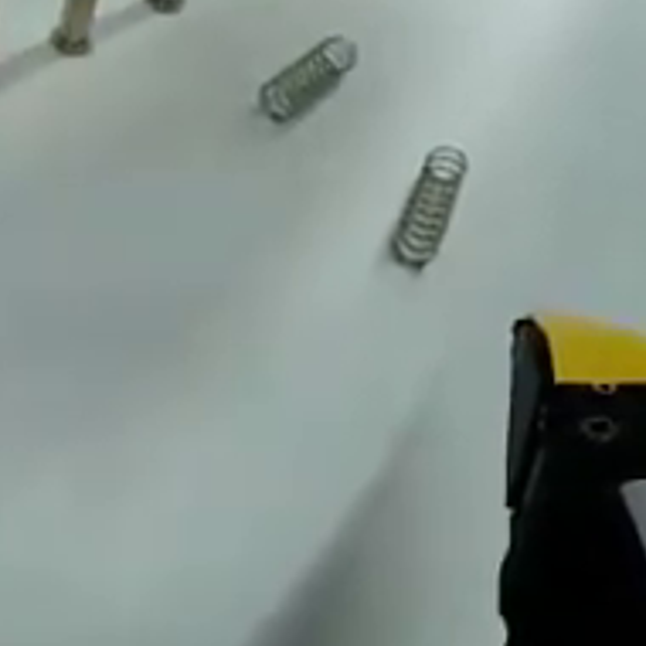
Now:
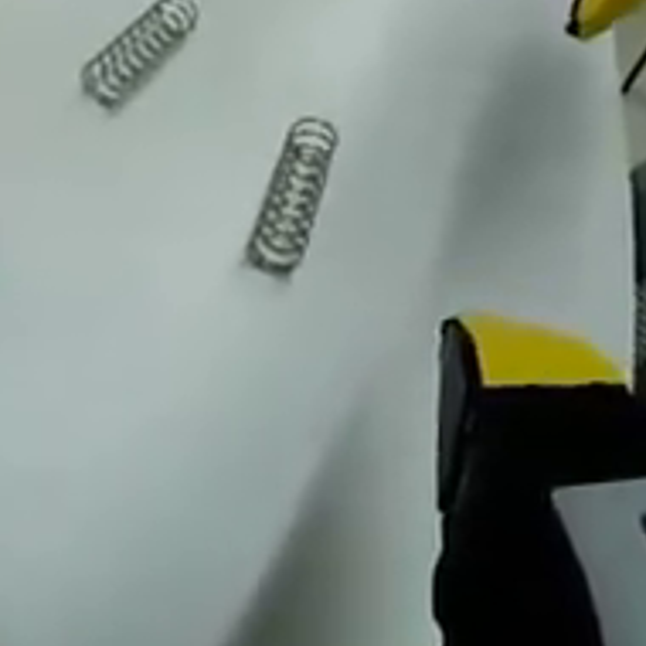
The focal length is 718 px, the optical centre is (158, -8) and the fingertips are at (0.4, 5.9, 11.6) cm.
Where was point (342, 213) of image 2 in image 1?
[465, 229]
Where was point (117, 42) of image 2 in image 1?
[288, 71]
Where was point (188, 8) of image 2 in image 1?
[348, 50]
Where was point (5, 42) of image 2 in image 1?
[189, 61]
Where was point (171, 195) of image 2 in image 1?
[328, 198]
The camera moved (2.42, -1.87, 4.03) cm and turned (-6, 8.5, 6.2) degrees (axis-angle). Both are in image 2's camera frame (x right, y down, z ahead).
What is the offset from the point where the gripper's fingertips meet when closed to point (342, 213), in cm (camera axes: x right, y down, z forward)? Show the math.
Match in image 1: (465, 229)
Lens distortion: too large to triangulate
Depth: about 20.4 cm
Right of the camera: about 5.5 cm
Down from the camera: about 6.7 cm
Offset = (right, down, depth) - fingertips = (5.5, 6.7, 20.4) - (0.4, 5.9, 11.6) = (5.1, 0.8, 8.8) cm
Between the fingers? no
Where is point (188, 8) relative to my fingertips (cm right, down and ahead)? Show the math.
Match in image 1: (348, 50)
Lens distortion: too large to triangulate
Depth: about 25.4 cm
Right of the camera = (x - centre x) * depth / focal length = (188 - 158) * 25.4 / 718 = 1.1 cm
Down from the camera = (y - centre y) * depth / focal length = (8 - (-8)) * 25.4 / 718 = 0.6 cm
Offset = (right, down, depth) - fingertips = (1.1, 0.6, 25.4) - (0.4, 5.9, 11.6) = (0.7, -5.3, 13.8) cm
Between the fingers? no
